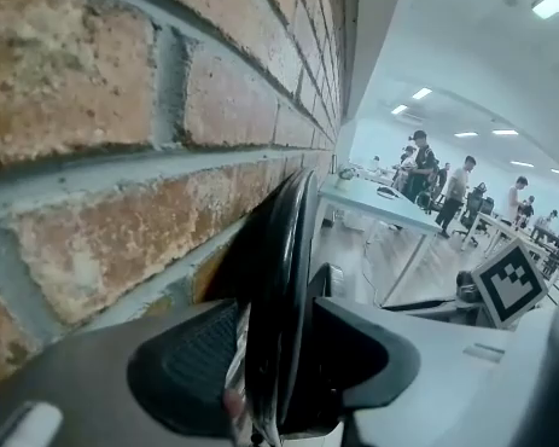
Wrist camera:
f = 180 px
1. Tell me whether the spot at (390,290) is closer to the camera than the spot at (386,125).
Yes.
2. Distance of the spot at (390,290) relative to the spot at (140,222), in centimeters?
Roughly 154.5 centimetres.
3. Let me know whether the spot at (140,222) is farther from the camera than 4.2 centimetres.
Yes.
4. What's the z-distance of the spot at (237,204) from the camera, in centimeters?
Roughly 14.1 centimetres.
